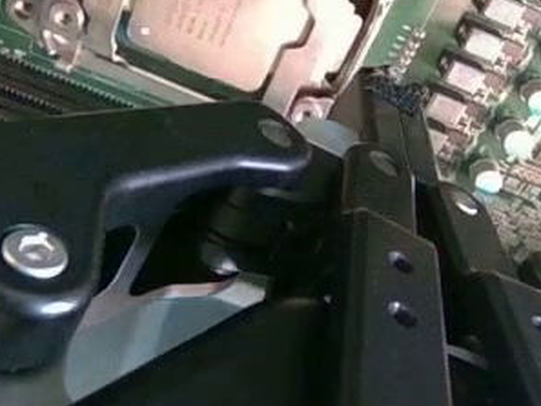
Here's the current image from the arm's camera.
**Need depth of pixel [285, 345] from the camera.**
0.082 meters

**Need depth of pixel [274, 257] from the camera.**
0.114 meters

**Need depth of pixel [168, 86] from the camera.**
0.203 meters

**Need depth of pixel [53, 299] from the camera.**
0.071 meters

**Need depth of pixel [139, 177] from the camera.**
0.092 meters

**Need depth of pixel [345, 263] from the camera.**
0.091 meters

